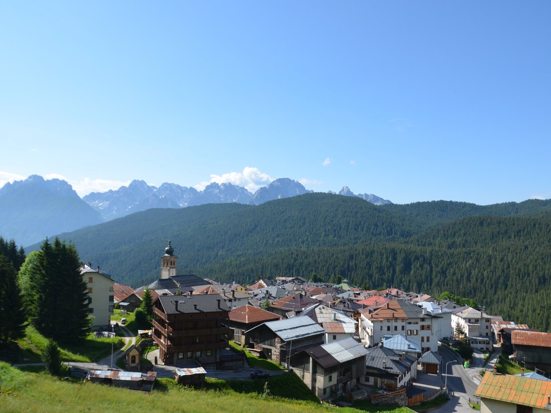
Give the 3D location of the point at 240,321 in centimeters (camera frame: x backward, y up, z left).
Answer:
(-6068, -1806, 549)

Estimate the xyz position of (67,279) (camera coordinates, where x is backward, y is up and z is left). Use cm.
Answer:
(-5018, -956, 2706)

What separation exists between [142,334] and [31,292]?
15.7 m

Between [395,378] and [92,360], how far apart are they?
38.9 m

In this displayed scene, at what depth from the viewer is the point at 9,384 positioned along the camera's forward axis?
28.3 metres

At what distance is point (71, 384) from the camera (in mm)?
32540

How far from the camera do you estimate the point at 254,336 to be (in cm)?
5799

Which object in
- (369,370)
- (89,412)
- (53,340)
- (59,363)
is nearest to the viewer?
(89,412)

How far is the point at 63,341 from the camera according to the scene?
47.8m

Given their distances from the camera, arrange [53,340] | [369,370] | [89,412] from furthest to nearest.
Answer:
[369,370] → [53,340] → [89,412]

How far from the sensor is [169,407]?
3044 cm

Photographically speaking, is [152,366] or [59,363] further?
[152,366]

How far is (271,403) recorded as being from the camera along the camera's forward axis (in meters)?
38.6

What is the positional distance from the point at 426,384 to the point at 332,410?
85.3 feet

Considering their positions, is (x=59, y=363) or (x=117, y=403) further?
(x=59, y=363)

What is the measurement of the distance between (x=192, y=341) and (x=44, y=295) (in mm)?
19839

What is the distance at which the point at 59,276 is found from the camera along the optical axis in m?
49.8

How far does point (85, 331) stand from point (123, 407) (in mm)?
24569

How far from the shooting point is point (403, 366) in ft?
184

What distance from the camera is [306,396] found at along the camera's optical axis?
4638 cm

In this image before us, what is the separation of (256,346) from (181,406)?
2636 centimetres

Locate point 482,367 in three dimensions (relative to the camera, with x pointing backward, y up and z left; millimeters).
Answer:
(-76979, -31765, -40802)

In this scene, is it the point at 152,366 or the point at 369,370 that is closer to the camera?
the point at 152,366
